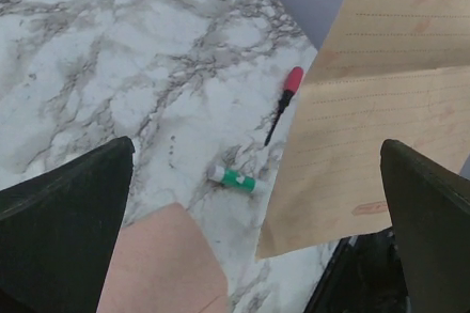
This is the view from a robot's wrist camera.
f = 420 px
Please estimate how far the envelope near [162, 299] lies ahead of the gripper tips along its pointing axis.
0.032 m.
gripper to the green-and-white glue stick near [226, 176]: go left or go right?
Left.
Sideways distance, fingertips to the envelope near [162, 299]?
Left by 0.107 m.
Tell me whether the jaws would still fall short of the green-and-white glue stick near [226, 176] once pushed 0.29 m along their axis. Answer yes or no.
No.
